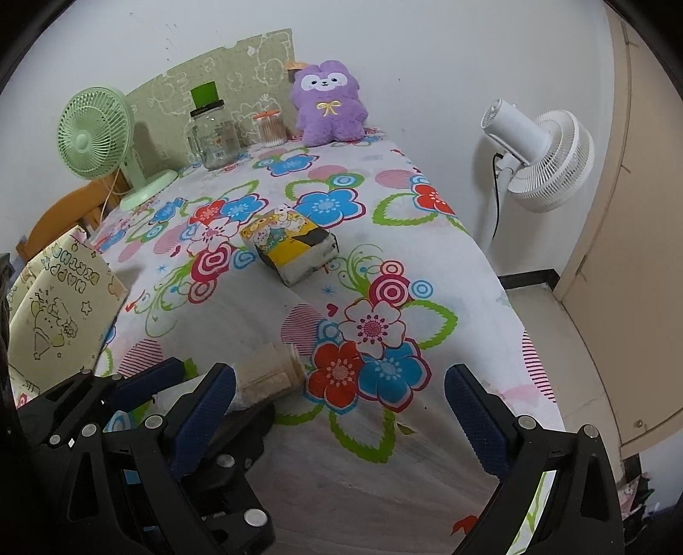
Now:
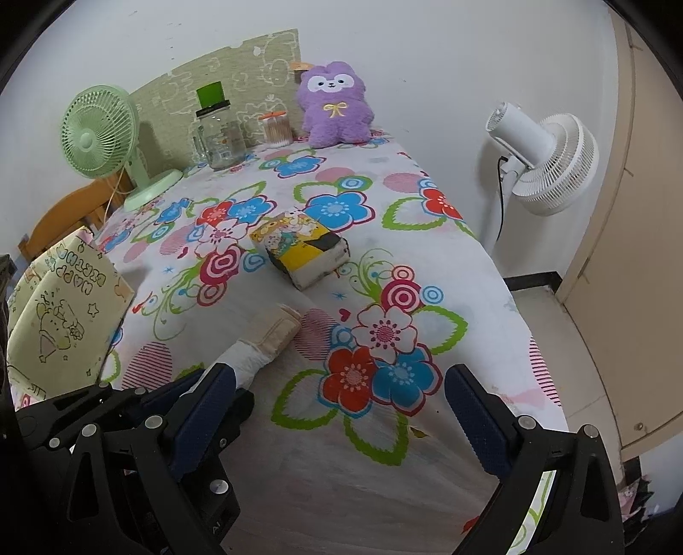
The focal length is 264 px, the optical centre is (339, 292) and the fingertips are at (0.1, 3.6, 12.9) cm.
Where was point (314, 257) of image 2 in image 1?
[301, 253]
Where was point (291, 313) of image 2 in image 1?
[279, 308]
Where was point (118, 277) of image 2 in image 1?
[112, 276]
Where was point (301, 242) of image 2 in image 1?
[289, 238]
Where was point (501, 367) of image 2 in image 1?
[493, 362]
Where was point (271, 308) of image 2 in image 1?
[260, 304]
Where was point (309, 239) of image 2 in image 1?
[297, 235]
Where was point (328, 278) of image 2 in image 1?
[317, 274]
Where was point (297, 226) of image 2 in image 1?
[286, 222]
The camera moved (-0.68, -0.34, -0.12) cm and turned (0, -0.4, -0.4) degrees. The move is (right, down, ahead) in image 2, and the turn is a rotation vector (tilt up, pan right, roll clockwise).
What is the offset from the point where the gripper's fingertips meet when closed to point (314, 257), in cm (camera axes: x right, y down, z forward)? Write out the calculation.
Match in image 1: (301, 253)
Lens distortion: too large to triangulate
Estimated depth ≈ 18.2 cm
Right of the camera = (x − centre x) × depth / focal length = (314 − 339) × 18.2 / 264 = -1.7 cm
Down from the camera = (y − centre y) × depth / focal length = (257 − 292) × 18.2 / 264 = -2.4 cm
Offset = (right, down, depth) − fingertips = (-1.7, -2.4, 18.2) − (0.1, 3.6, 12.9) = (-1.8, -6.0, 5.3) cm
Would closing now pinch that exact spot? no
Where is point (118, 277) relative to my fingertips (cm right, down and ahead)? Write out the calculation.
Match in image 1: (112, 276)
Lens distortion: too large to triangulate
Estimated depth ≈ 19.7 cm
Right of the camera ≈ -22.4 cm
Down from the camera ≈ -1.5 cm
Offset = (right, down, depth) − fingertips = (-22.4, -1.5, 19.7) − (0.1, 3.6, 12.9) = (-22.5, -5.1, 6.8) cm
Would closing now pinch that exact spot? no
